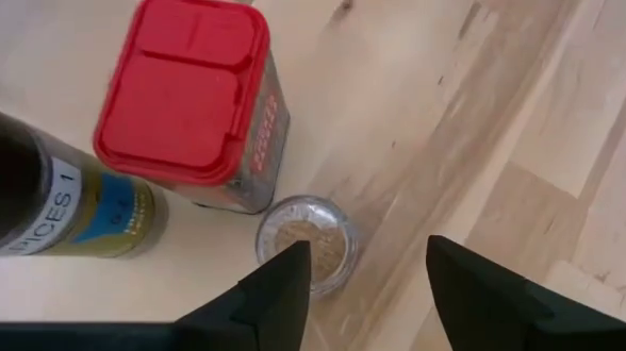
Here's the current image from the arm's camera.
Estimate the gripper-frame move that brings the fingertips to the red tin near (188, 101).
Left by 5.7 centimetres; up by 4.6 centimetres; forward by 1.6 centimetres.
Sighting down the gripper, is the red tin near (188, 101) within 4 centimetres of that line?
No.
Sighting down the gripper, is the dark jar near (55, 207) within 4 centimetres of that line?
No.
